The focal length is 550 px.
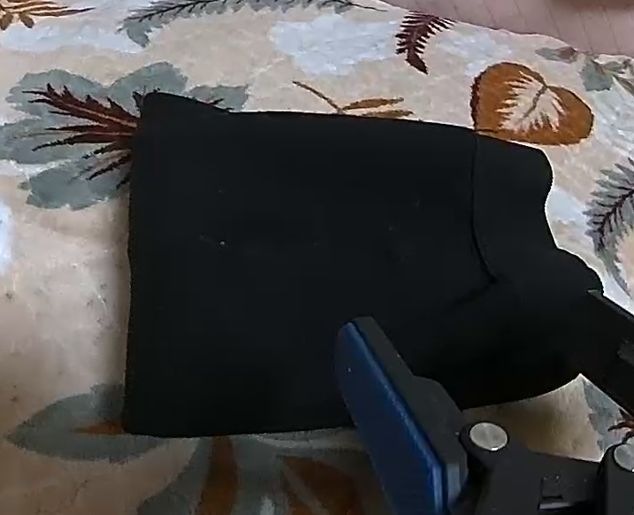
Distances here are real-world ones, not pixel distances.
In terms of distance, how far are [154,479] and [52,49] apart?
298mm

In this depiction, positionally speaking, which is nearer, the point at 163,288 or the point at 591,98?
the point at 163,288

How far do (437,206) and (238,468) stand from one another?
0.466ft

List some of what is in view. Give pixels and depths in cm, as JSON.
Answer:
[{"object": "leaf-patterned blanket", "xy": [11, 486], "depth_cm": 16.5}, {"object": "black pants", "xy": [320, 265], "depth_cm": 21.7}]

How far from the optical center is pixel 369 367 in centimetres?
10.6

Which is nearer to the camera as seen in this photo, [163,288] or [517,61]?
[163,288]

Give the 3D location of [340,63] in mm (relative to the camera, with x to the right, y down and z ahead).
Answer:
(23, -146, 400)

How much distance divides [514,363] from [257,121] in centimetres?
15.5

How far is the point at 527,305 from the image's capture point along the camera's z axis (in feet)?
0.716

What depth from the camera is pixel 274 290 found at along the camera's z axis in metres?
0.203

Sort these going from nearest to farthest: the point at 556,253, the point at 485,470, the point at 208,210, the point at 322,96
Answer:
the point at 485,470
the point at 208,210
the point at 556,253
the point at 322,96

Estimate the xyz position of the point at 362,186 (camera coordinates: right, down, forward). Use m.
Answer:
(0.020, -0.031, 0.240)

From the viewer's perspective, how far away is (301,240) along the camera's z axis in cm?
21.9

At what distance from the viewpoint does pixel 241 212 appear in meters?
0.215

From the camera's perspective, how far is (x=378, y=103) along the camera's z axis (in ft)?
1.237

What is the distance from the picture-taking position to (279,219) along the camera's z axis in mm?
220

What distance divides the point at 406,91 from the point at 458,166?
6.31 inches

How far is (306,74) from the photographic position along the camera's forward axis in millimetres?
380
